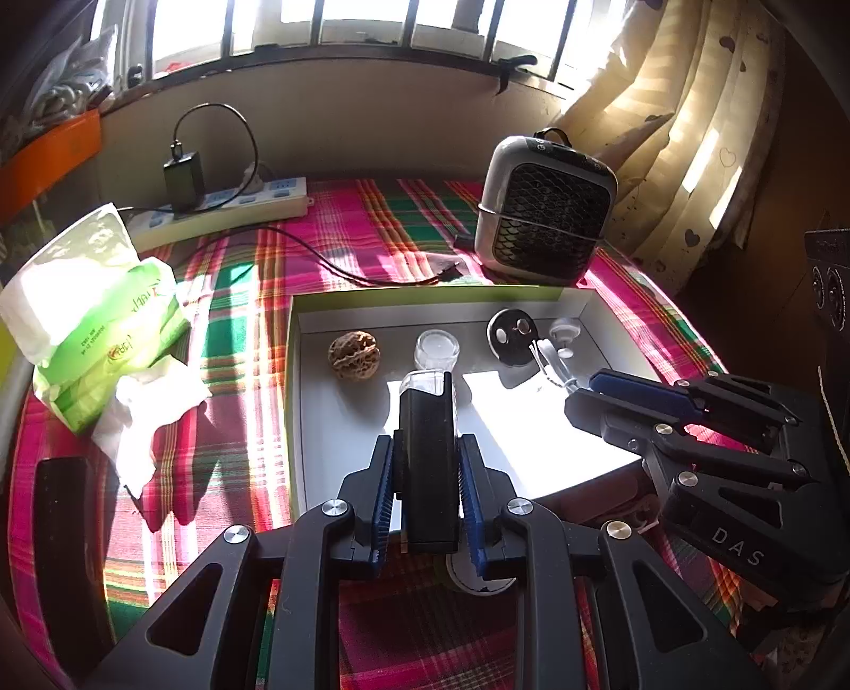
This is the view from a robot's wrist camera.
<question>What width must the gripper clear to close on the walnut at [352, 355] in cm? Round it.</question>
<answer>3 centimetres</answer>
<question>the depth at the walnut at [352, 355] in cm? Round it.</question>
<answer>18 centimetres</answer>
